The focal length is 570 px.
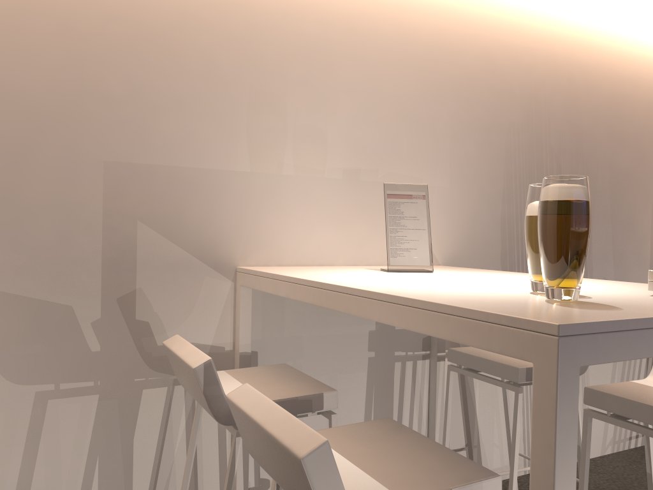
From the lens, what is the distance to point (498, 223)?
2.81 m

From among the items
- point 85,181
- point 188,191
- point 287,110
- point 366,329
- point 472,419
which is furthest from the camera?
point 472,419

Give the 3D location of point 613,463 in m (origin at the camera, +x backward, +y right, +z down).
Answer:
(-3.11, 1.58, 1.20)

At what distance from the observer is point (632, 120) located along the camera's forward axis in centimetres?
328

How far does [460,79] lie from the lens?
8.78 feet

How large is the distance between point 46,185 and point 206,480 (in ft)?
4.00

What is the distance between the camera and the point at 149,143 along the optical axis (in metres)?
2.02

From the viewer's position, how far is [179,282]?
81.9 inches

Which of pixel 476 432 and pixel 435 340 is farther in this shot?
pixel 476 432

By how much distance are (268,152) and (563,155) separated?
169 cm

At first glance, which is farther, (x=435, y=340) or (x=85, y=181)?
(x=435, y=340)

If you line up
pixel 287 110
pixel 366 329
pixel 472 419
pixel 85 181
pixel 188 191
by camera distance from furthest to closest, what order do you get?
pixel 472 419 → pixel 366 329 → pixel 287 110 → pixel 188 191 → pixel 85 181

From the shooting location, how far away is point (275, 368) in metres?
1.98

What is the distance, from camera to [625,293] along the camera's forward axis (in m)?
1.41

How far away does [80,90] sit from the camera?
191cm

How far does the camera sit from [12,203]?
1.82 metres

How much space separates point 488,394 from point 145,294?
1740mm

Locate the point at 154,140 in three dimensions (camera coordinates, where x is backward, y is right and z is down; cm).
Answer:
(-203, -62, -37)

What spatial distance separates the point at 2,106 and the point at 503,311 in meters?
1.67

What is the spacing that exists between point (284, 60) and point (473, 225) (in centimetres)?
119

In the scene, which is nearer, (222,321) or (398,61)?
(222,321)

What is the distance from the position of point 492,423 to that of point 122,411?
178 cm

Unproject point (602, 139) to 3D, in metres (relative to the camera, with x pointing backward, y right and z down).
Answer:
(-3.16, 1.55, -0.59)
